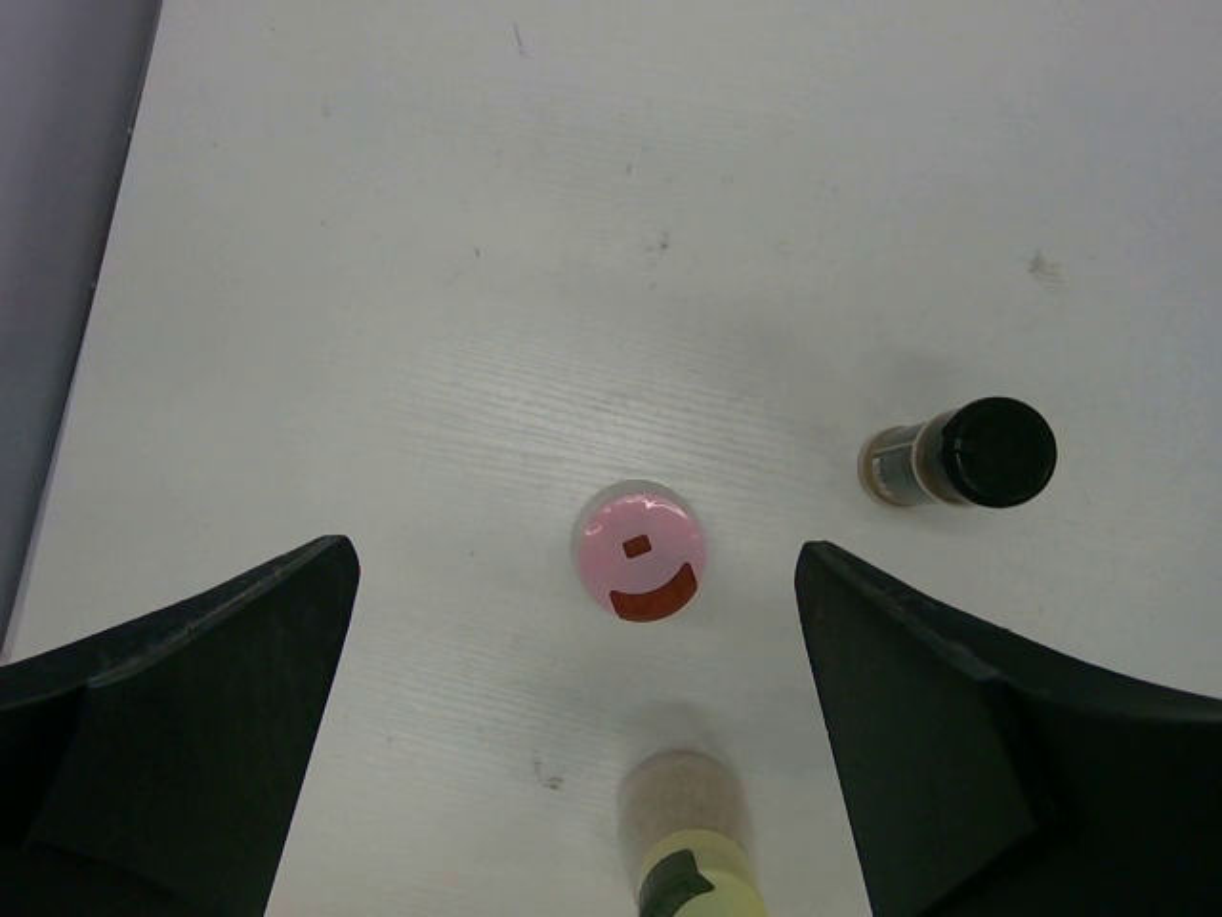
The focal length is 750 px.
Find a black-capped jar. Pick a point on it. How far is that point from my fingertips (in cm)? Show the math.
Where the fingertips would meet: pixel (576, 555), depth ≈ 14.9 cm
Black-capped jar: pixel (986, 453), depth ≈ 26.5 cm
Forward = object depth - fingertip depth = 26.5 - 14.9 = 11.6 cm
Right of the fingertips ≈ 14.2 cm
Down from the fingertips ≈ -2.3 cm
Total distance = sqrt(forward^2 + right^2 + down^2) = sqrt(11.6^2 + 14.2^2 + (-2.3)^2) = 18.5 cm
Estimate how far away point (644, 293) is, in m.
0.378
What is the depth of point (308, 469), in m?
0.378
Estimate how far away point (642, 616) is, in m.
0.268
